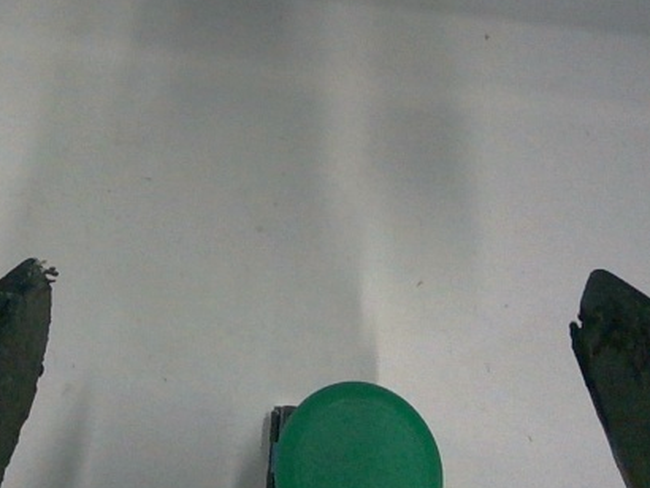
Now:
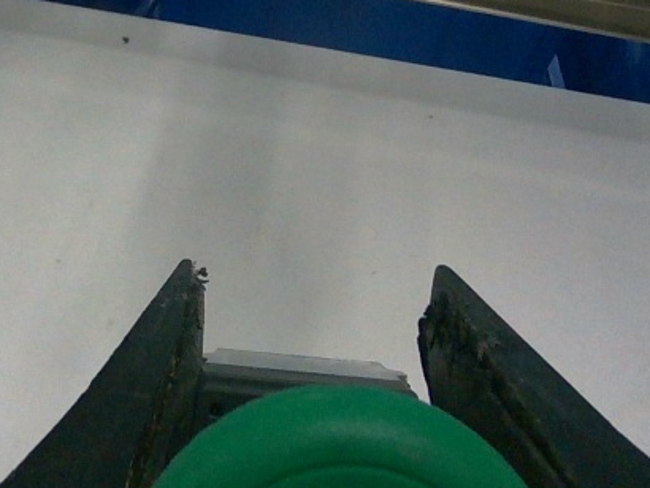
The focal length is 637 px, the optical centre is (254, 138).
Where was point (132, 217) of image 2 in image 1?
[84, 228]
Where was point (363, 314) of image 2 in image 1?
[411, 348]
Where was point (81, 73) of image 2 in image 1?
[1, 11]
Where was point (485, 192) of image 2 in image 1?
[566, 145]
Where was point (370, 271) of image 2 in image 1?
[416, 281]
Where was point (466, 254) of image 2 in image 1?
[546, 242]
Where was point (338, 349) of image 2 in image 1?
hidden
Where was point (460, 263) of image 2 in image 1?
[538, 257]
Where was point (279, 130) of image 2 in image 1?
[279, 75]
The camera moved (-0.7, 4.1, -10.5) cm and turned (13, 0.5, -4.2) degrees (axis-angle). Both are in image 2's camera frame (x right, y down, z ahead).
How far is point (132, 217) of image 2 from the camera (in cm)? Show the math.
Same point in image 1: (84, 228)
Lens distortion: small
Corrected for the turn = (84, 228) rotated by (-13, -0.5, 4.2) degrees = (56, 369)
Shift in y = 369 - 217 = 152 px
Pixels from centre = 369 - 138 = 231 px
Depth = (focal length * move down - pixels from centre * move ahead) / shift = (637 * 4.1 - 231 * (-10.5)) / 152 = (2611.7 - (-2425.5)) / 152 = 5037.2 / 152 = 33.1 cm
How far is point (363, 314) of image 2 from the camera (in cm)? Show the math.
Same point in image 1: (411, 348)
Lens distortion: small
Corrected for the turn = (411, 348) rotated by (-13, -0.5, 4.2) degrees = (399, 536)
Shift in y = 536 - 314 = 222 px
Pixels from centre = 536 - 138 = 398 px
Depth = (focal length * move down - pixels from centre * move ahead) / shift = (637 * 4.1 - 398 * (-10.5)) / 222 = (2611.7 - (-4179)) / 222 = 6790.7 / 222 = 30.6 cm
